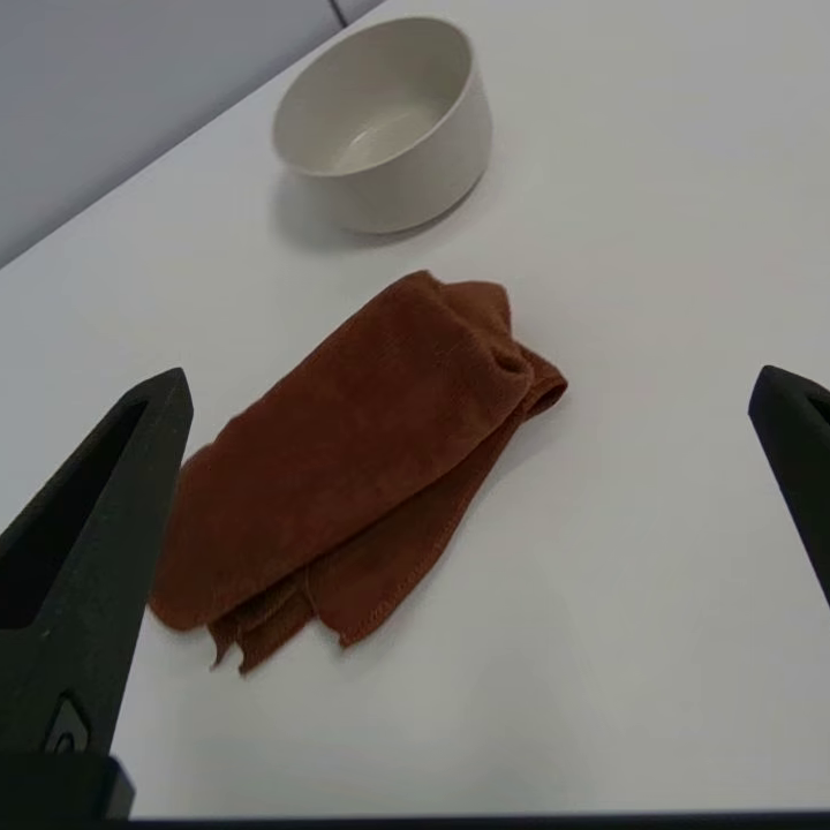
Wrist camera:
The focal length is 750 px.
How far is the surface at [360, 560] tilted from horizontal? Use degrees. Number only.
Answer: 6
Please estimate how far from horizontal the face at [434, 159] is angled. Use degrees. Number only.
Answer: 81
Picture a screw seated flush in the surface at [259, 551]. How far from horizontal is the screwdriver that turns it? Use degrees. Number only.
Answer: 37
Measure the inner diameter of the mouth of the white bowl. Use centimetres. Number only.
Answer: 10.4
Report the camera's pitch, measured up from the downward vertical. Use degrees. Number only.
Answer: 37
